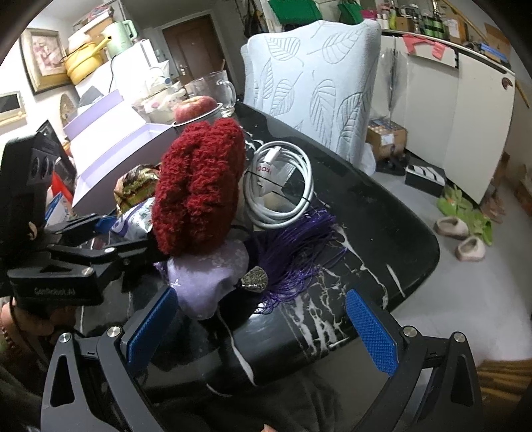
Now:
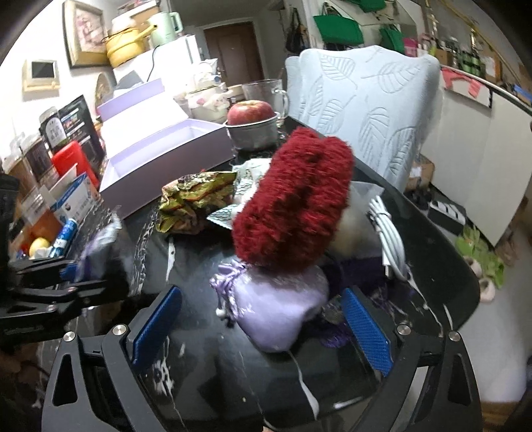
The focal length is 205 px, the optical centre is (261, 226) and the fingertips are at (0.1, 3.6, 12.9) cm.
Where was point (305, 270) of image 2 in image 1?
[223, 246]
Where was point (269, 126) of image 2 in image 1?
[213, 117]
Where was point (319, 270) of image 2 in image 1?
[241, 245]
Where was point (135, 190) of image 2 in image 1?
[102, 199]
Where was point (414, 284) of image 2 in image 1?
[349, 246]
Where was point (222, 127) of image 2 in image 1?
[170, 127]
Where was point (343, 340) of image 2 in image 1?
[272, 305]
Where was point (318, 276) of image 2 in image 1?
[236, 251]
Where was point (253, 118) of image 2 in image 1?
[195, 113]
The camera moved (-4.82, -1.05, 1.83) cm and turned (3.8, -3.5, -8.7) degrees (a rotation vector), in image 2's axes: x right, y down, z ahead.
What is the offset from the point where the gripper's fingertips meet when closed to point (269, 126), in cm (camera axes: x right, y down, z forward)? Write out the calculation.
Match in image 1: (213, 117)
Lens distortion: too large to triangulate
Depth by eye ~ 29.5 cm
Right of the camera ~ 1.2 cm
Down from the camera ~ -15.8 cm
Offset = (right, down, depth) - fingertips = (1.2, -15.8, 29.5) - (0.1, 3.6, 12.9) = (1.1, -19.4, 16.6) cm
Would the fingertips close on that exact spot? no
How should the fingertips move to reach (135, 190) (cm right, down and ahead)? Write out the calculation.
Match in image 1: (102, 199)
Lens distortion: too large to triangulate
Depth by eye ~ 25.7 cm
Right of the camera ~ -18.6 cm
Down from the camera ~ -5.4 cm
Offset = (right, down, depth) - fingertips = (-18.6, -5.4, 25.7) - (0.1, 3.6, 12.9) = (-18.7, -9.0, 12.8) cm
Would the fingertips close on that exact spot? no
